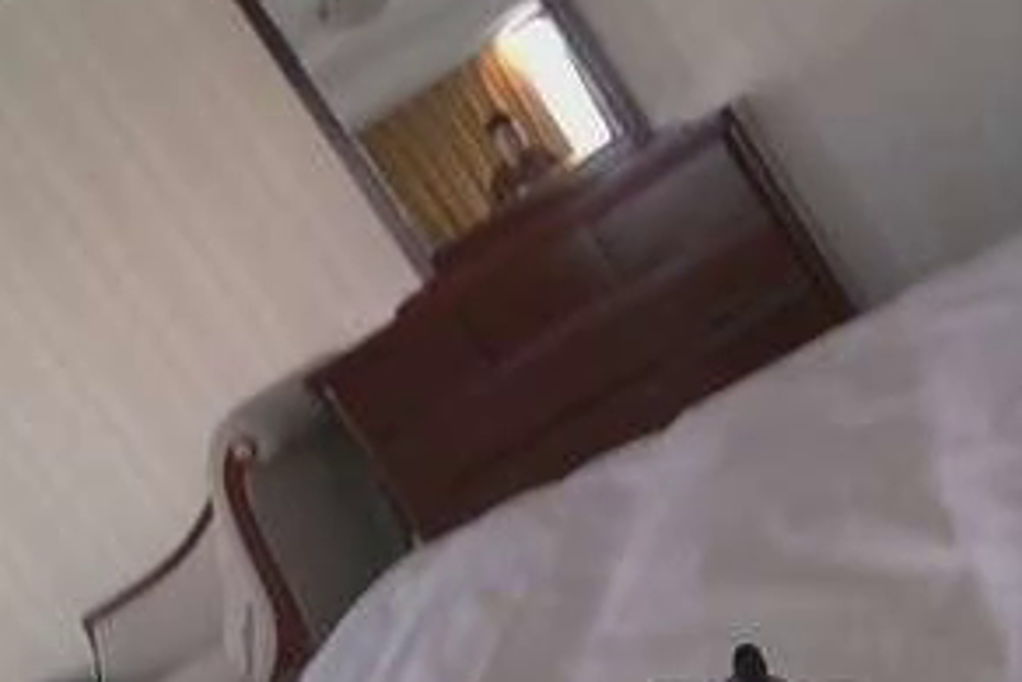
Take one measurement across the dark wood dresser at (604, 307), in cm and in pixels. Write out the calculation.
Physical size ≈ 113.1 cm
Endpoints: (366, 448), (785, 202)
Size in pixels = √((785 − 366)² + (448 − 202)²) = 486 px
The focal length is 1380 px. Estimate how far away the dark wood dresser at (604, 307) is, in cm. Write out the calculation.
Depth = focal length × physical size ÷ size in pixels = 1380 × 113.1 ÷ 486 = 321.1 cm
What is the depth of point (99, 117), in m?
3.533
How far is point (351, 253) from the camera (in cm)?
356.4
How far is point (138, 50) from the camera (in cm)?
348.1
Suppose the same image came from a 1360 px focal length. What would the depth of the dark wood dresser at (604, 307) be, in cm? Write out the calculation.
Depth = focal length × physical size ÷ size in pixels = 1360 × 113.1 ÷ 486 = 316.5 cm
